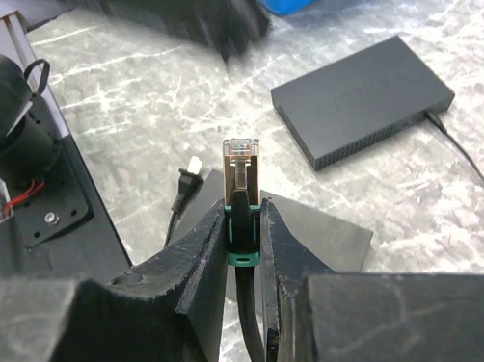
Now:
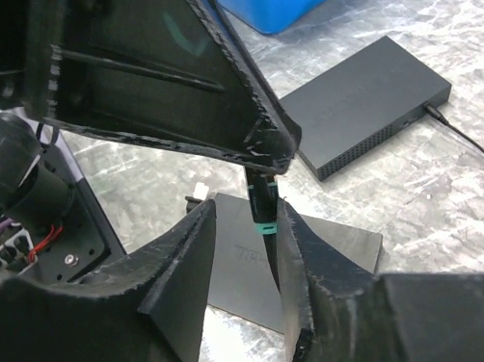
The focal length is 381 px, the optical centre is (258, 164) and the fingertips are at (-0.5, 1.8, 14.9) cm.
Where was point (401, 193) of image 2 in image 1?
[393, 194]
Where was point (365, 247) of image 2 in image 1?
[356, 242]
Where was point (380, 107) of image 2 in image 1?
[383, 106]
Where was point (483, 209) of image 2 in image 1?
[467, 218]
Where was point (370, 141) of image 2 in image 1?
[370, 138]
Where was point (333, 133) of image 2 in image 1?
[334, 125]
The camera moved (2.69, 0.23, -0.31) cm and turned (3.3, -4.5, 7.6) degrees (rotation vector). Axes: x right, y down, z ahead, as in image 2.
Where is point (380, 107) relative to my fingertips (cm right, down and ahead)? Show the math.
In image 1: (383, 106)
Lens distortion: small
With the camera's turn undone = (383, 106) rotated by (-3.3, 4.5, -7.6) degrees = (408, 109)
Parallax in x = 408 - 380 = 28 px
Pixels from centre = 408 - 258 = 150 px
Depth = (focal length · move right - pixels from centre · move ahead) / parallax = (381 · 2.69 - 150 · (-0.31)) / 28 = (1024.89 - (-46.5)) / 28 = 1071.39 / 28 = 38.3 cm
Right of the camera = (x - centre x) · depth / focal length = (380 - 258) · 38.3 / 381 = 12.3 cm
Down from the camera = (y - centre y) · depth / focal length = (107 - 164) · 38.3 / 381 = -5.7 cm
From the fingertips = (right, down, depth) - fingertips = (12.3, -5.7, 38.3) - (-0.5, 1.8, 14.9) = (12.8, -7.5, 23.4) cm
Would the fingertips close on that exact spot? no
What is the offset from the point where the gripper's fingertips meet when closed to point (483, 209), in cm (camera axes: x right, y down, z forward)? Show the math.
In image 1: (467, 218)
Lens distortion: small
With the camera's turn undone = (467, 218) rotated by (-3.3, 4.5, -7.6) degrees = (517, 212)
Parallax in x = 517 - 483 = 34 px
Pixels from centre = 517 - 258 = 259 px
Depth = (focal length · move right - pixels from centre · move ahead) / parallax = (381 · 2.69 - 259 · (-0.31)) / 34 = (1024.89 - (-80.29)) / 34 = 1105.18 / 34 = 32.5 cm
Right of the camera ≈ 19.5 cm
Down from the camera ≈ 3.9 cm
From the fingertips = (right, down, depth) - fingertips = (19.5, 3.9, 32.5) - (-0.5, 1.8, 14.9) = (20.0, 2.1, 17.6) cm
Would the fingertips close on that exact spot? no
